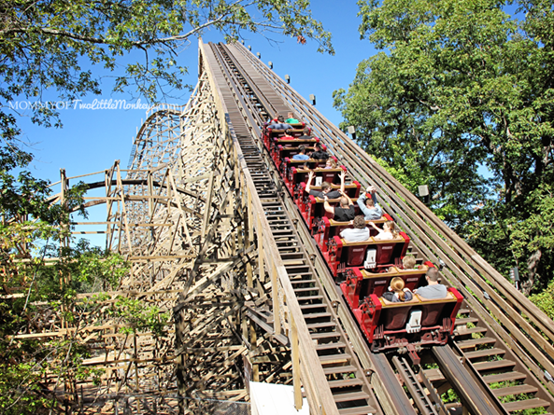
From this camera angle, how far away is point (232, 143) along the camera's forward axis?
9350 millimetres

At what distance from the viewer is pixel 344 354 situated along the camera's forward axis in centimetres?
492

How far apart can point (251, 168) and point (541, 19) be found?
1138cm

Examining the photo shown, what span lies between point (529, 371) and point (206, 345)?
304 inches

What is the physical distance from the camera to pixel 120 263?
6935 millimetres

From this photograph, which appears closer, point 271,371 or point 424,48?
point 271,371

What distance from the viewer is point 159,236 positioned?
1312cm

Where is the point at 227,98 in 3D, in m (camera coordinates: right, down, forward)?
(-1.93, -4.26, 15.31)

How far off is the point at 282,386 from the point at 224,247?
7425 millimetres

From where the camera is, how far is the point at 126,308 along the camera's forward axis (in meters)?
6.68

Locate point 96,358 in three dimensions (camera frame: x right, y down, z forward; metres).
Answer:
(-4.42, 3.71, 9.73)

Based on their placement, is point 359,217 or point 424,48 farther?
point 424,48

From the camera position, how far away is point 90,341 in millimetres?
7497

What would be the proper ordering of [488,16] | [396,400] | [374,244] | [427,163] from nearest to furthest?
[396,400] < [374,244] < [488,16] < [427,163]

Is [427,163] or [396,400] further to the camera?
[427,163]

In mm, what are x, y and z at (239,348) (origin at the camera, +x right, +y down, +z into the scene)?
(-705, 2665, 7422)

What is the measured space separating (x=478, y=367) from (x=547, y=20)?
13.1m

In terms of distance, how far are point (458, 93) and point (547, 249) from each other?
6523 mm

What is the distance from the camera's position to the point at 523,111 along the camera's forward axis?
12983 mm

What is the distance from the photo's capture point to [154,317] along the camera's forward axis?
6829mm

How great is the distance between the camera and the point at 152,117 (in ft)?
68.4

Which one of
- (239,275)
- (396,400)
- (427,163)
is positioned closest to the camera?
(396,400)

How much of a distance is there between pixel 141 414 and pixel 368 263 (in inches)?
198
